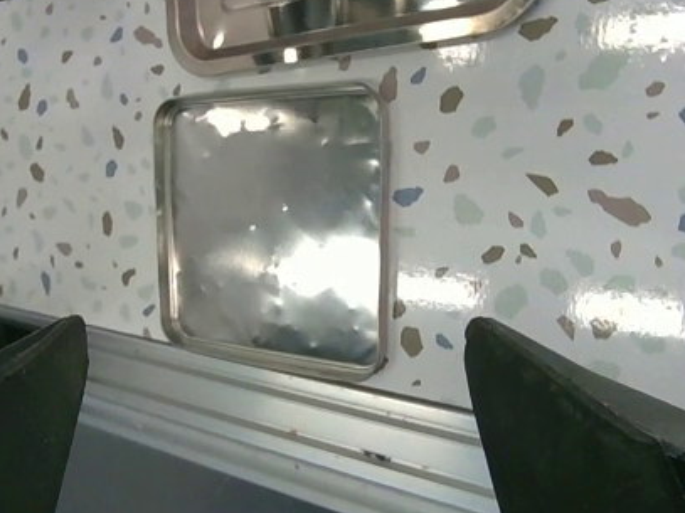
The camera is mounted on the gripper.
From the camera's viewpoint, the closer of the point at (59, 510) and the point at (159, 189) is the point at (159, 189).
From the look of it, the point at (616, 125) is 13.5 inches from the camera.
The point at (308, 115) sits 16.8 inches from the camera.
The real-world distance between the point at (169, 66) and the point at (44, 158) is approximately 6.5 inches.
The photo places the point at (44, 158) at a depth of 22.0 inches.
